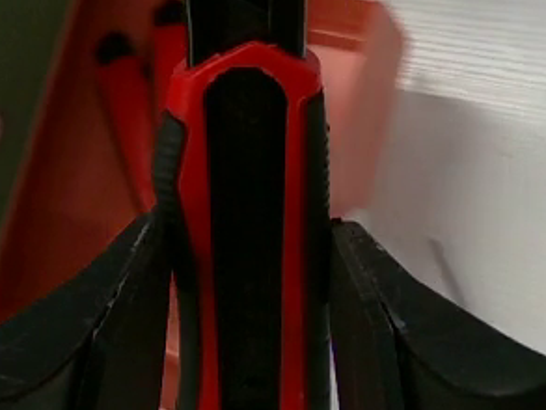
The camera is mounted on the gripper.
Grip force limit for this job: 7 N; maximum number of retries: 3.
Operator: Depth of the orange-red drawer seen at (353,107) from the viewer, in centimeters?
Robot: 28.8 cm
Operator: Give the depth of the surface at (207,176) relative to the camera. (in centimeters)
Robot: 13.1 cm
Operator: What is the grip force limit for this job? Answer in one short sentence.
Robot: The grip force limit is 7 N.
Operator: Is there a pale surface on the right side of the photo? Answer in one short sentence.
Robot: Yes, there is a pale surface on the right.
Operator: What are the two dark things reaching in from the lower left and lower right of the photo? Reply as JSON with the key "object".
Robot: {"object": "gripper fingers"}
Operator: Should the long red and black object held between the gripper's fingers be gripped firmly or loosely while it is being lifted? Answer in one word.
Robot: Firmly
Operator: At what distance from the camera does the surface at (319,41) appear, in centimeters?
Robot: 34.2 cm
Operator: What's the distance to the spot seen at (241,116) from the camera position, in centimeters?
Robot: 12.8 cm
